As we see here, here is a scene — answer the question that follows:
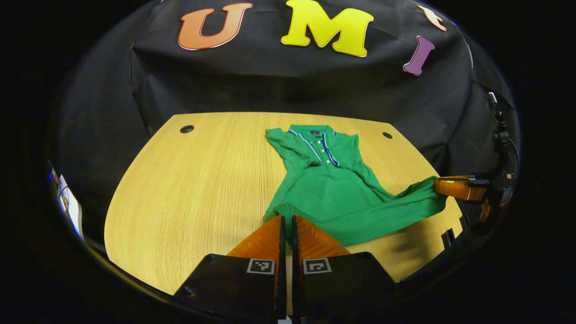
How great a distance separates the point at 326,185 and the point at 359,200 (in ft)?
0.229

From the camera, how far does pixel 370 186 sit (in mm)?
248

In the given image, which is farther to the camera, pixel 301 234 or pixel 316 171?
pixel 316 171

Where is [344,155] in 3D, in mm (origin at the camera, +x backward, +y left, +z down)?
(-308, -129, -22)

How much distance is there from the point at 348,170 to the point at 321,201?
102 mm

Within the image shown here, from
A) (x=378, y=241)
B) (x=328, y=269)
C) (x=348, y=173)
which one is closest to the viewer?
(x=328, y=269)

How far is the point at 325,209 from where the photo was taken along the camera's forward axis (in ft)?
0.710

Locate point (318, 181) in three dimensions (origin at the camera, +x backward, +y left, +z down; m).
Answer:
(-0.254, -0.057, 0.037)

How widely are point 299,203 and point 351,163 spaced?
156 millimetres

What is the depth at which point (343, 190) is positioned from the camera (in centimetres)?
24.4

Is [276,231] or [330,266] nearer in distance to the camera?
[330,266]

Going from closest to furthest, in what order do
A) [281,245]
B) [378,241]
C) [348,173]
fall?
[281,245]
[378,241]
[348,173]

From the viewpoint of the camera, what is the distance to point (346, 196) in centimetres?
23.3

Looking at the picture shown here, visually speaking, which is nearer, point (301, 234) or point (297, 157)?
point (301, 234)

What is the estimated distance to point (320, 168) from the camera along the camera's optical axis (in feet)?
0.913

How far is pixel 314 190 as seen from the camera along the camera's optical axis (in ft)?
0.792

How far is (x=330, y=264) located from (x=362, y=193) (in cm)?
21.8

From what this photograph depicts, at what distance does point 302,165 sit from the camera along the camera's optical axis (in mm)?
277

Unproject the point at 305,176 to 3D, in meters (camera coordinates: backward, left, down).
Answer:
(-0.261, -0.033, 0.027)

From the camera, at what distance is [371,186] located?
24.8 cm

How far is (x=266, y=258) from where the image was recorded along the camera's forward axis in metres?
0.068

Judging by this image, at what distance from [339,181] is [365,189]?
5.8cm

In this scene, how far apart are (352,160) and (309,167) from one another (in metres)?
0.105
